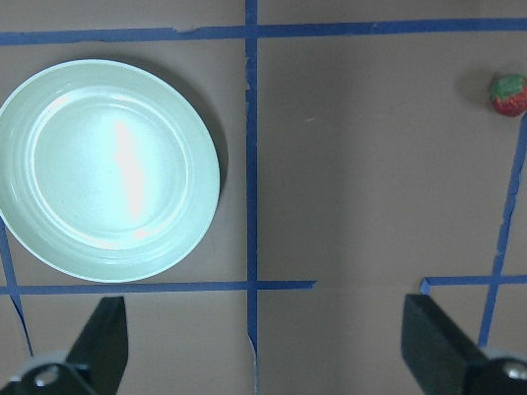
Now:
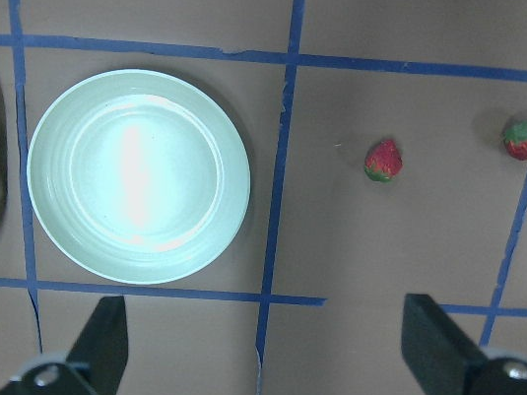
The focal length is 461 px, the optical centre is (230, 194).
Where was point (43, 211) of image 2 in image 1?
[11, 216]
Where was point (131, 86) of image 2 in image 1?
[83, 78]
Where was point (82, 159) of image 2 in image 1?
[44, 159]
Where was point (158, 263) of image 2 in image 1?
[135, 259]
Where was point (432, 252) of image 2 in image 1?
[424, 224]
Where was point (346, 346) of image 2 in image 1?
[342, 328]
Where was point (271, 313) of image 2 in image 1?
[260, 300]
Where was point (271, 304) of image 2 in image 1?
[259, 291]
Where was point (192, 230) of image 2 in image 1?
[167, 223]
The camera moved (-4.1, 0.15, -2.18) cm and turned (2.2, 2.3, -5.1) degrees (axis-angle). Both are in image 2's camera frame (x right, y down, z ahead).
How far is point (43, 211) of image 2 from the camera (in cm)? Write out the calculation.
Match in image 1: (11, 216)
Lens distortion: small
Without the rotation = (11, 216) rotated by (-2.2, -2.3, 5.1) degrees = (-14, 214)
Shift in x = -14 - 43 = -57 px
Pixels from centre = -14 - 230 = -244 px
Depth = (focal length × move right - pixels from centre × move ahead) / shift = (461 × (-4.1) - (-244) × (-2.18)) / (-57) = (-1890.1 - 531.92) / (-57) = -2422.02 / (-57) = 42.5 cm
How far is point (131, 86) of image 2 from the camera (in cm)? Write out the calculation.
Match in image 1: (83, 78)
Lens distortion: small
Without the rotation = (83, 78) rotated by (-2.2, -2.3, 5.1) degrees = (74, 82)
Shift in x = 74 - 131 = -57 px
Pixels from centre = 74 - 230 = -156 px
Depth = (focal length × move right - pixels from centre × move ahead) / shift = (461 × (-4.1) - (-156) × (-2.18)) / (-57) = (-1890.1 - 340.08) / (-57) = -2230.18 / (-57) = 39.1 cm
